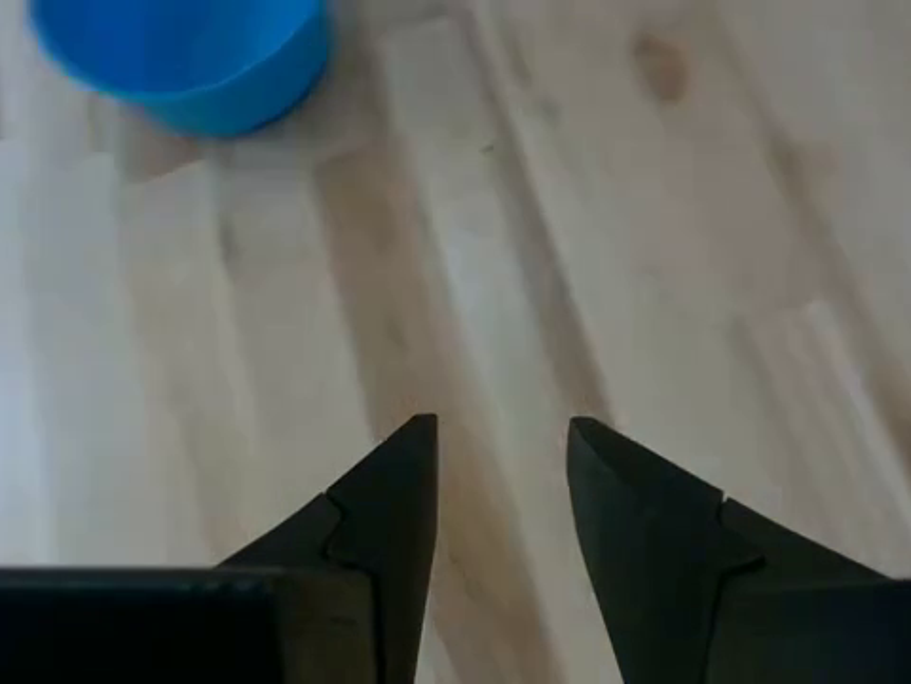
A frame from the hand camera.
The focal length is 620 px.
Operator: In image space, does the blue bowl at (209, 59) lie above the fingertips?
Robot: yes
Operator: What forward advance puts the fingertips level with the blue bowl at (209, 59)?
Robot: roughly 21.4 centimetres
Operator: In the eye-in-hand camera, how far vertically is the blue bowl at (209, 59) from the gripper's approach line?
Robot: up: 8.4 centimetres
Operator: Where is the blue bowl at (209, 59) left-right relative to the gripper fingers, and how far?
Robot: left: 12.3 centimetres
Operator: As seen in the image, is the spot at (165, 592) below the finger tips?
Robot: yes
